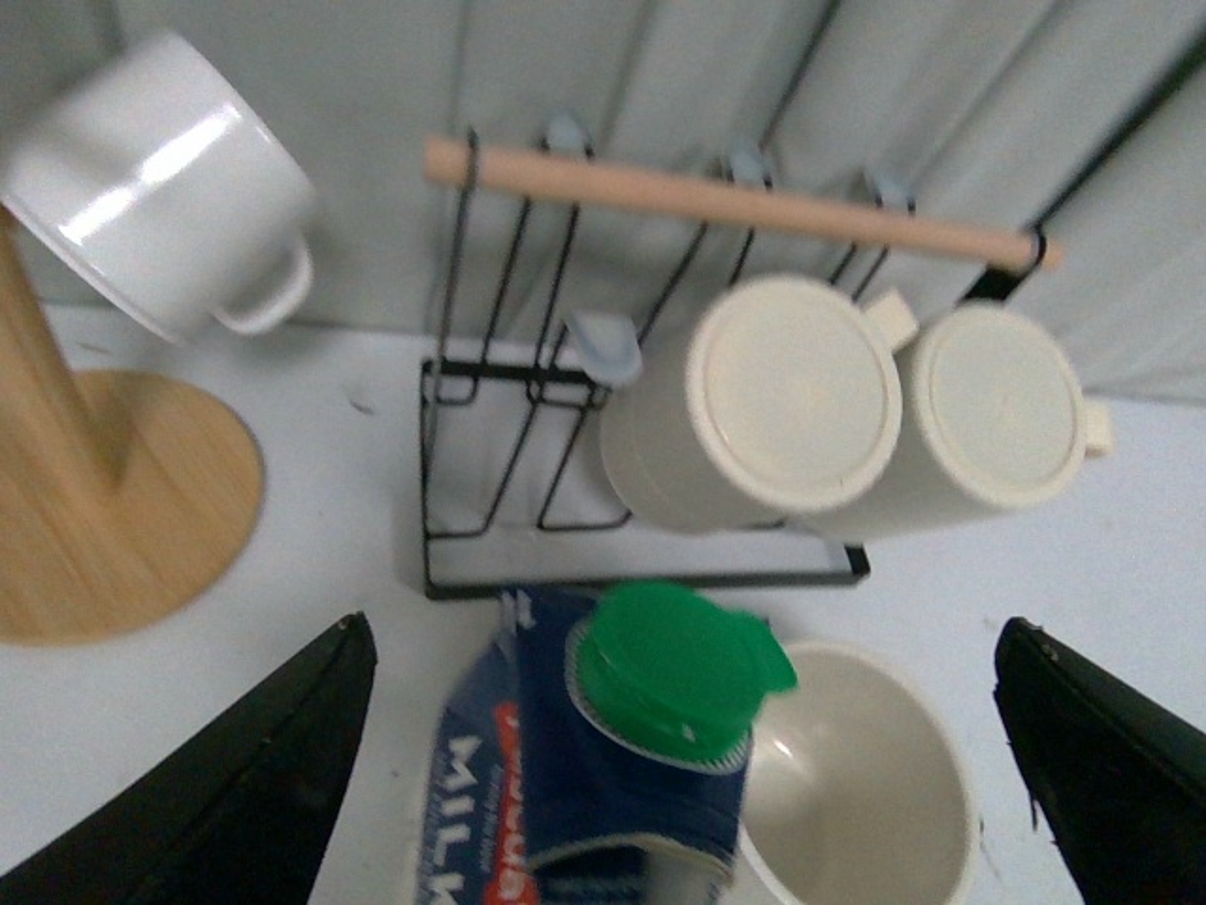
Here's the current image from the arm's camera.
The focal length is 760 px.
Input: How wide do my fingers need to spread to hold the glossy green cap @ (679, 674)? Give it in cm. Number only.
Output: 3.0
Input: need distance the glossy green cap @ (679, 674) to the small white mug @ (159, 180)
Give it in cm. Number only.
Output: 19.9
